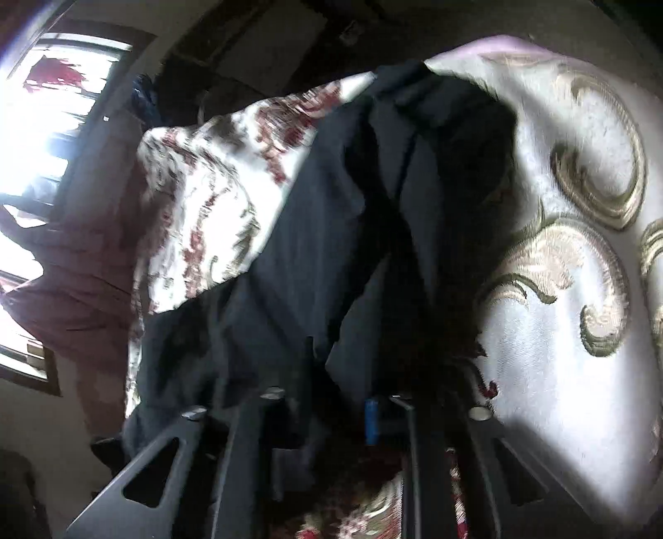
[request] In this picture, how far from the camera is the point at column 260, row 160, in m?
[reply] 0.247 metres
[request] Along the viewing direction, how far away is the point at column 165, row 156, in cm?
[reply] 52.5 centimetres
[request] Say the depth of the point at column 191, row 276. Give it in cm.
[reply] 34.9 centimetres
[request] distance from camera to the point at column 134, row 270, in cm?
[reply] 77.0 centimetres
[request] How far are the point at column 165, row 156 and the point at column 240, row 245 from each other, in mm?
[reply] 566 millimetres
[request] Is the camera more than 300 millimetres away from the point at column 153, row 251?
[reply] yes
